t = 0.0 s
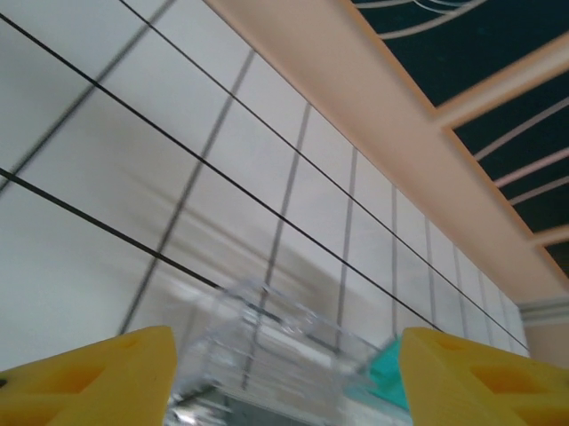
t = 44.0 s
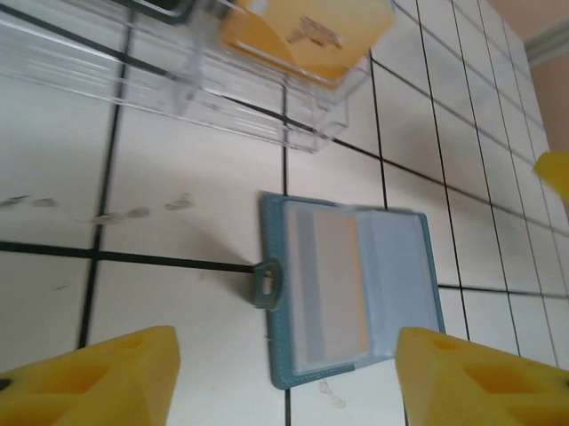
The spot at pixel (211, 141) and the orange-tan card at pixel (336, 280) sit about 4 inches from each other.
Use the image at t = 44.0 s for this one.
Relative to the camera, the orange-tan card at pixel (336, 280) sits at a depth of 8 inches.
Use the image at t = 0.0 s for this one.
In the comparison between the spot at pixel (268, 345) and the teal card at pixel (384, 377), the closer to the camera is the teal card at pixel (384, 377).
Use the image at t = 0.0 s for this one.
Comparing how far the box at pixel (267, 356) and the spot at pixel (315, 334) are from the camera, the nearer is the box at pixel (267, 356).
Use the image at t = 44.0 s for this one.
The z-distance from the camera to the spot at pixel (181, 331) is 6 inches.
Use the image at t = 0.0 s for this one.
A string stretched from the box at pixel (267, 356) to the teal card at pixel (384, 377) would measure 4 inches.
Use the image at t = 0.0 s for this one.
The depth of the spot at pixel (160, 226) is 10 inches.
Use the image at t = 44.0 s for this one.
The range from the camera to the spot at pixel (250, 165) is 8 inches.
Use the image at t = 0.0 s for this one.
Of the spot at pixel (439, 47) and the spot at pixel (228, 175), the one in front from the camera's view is the spot at pixel (228, 175).
